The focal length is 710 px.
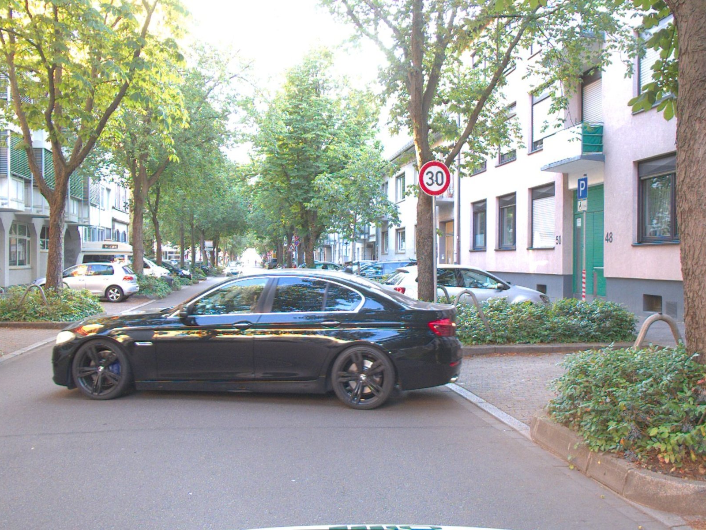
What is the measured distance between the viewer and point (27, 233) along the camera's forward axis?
34990 millimetres

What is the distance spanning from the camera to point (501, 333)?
12284 mm

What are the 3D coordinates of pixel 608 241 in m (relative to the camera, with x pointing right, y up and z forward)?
(6.63, 0.58, 18.51)

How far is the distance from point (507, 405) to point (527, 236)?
16.7 meters

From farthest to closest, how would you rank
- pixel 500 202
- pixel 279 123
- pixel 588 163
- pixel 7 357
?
pixel 279 123 → pixel 500 202 → pixel 588 163 → pixel 7 357

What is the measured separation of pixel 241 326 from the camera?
25.6 ft

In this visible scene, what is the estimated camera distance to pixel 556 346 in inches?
474

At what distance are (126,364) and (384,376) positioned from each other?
2876 mm

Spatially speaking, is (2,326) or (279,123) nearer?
(2,326)

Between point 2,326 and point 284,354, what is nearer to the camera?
point 284,354

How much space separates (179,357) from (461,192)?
2476 centimetres

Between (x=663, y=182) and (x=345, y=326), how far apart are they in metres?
12.3

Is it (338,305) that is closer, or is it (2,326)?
(338,305)

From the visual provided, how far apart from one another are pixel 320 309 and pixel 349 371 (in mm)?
1675

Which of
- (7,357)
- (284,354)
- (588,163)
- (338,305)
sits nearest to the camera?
(284,354)

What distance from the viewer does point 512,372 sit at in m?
10.1

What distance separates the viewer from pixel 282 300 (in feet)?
26.3

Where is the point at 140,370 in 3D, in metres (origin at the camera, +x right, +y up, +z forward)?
(-2.34, -1.11, 7.85)

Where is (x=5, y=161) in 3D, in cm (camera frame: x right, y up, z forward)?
(-1358, 385, 2771)

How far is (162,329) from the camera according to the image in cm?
788

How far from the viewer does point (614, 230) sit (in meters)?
18.2

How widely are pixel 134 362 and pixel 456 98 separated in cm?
943

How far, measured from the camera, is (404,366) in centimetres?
759
